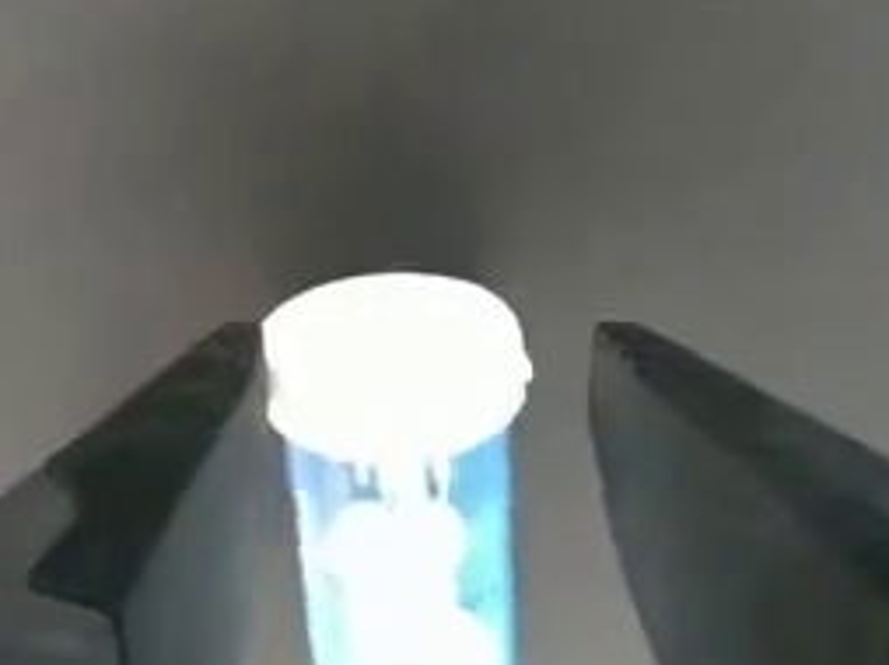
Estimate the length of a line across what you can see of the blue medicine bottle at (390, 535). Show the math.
Real size ≈ 1.9 cm
Opposite edges: (299, 535), (509, 535)
Apparent size = 509 − 299 = 210 px
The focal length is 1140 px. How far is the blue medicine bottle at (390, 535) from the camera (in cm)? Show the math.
Distance = focal length × real size / apparent size = 1140 × 1.9 / 210 = 10.3 cm
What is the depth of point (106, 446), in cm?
7.8
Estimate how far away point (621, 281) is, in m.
0.13
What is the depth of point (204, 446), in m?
0.08
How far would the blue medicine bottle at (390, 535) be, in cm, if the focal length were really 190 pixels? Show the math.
Distance = focal length × real size / apparent size = 190 × 1.9 / 210 = 1.7 cm
